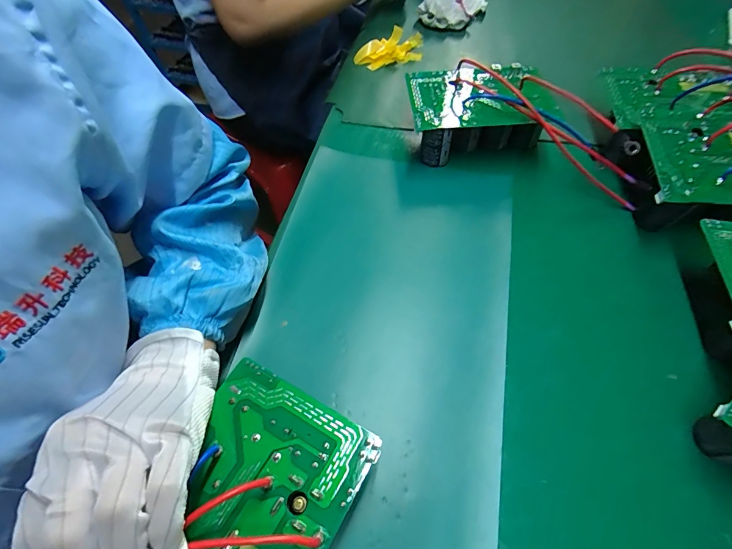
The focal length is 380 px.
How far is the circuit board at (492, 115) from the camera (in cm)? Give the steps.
Edges: (414, 123), (552, 97)
True size ≈ 16.5 cm
Size in pixels = sqrt((552 - 414)^2 + (123 - 97)^2) = 140 px
Depth = focal length * true size / size in pixels = 380 * 16.5 / 140 = 44.8 cm
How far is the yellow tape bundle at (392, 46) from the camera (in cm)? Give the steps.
Edges: (353, 57), (423, 41)
True size ≈ 10.5 cm
Size in pixels = sqrt((423 - 353)^2 + (57 - 41)^2) = 72 px
Depth = focal length * true size / size in pixels = 380 * 10.5 / 72 = 55.4 cm
